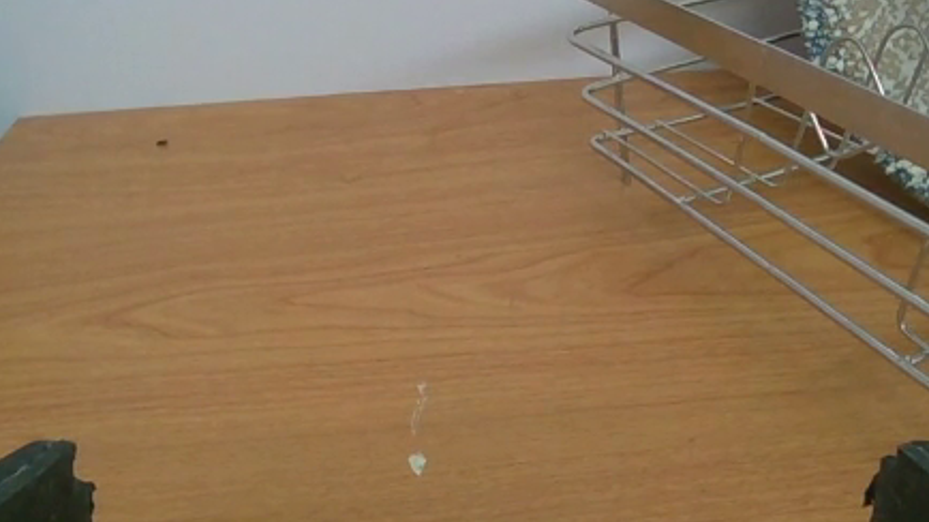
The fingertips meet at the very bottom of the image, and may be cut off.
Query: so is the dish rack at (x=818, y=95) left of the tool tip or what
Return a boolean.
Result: False
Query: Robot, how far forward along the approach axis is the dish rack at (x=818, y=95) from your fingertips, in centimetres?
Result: 15.3 cm.
